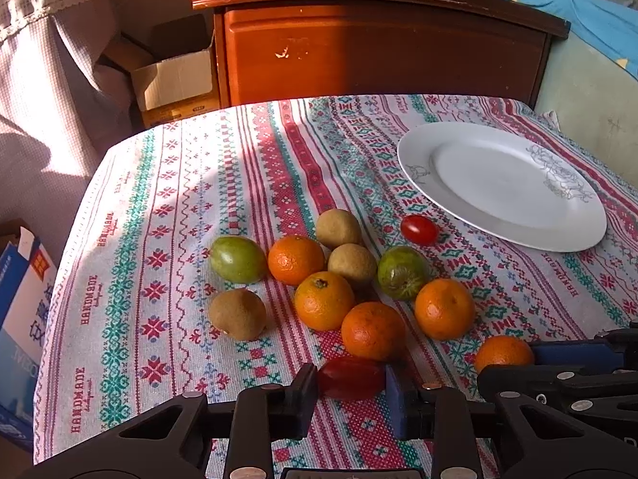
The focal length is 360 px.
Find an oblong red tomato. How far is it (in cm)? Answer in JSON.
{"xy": [350, 378], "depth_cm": 15.6}
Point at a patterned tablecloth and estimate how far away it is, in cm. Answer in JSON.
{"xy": [171, 221], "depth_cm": 24.3}
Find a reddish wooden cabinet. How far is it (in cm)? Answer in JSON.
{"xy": [378, 49], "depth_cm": 36.0}
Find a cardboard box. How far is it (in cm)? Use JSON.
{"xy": [171, 82], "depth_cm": 41.5}
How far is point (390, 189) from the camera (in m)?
0.28
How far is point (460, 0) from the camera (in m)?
0.31
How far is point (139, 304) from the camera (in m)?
0.19
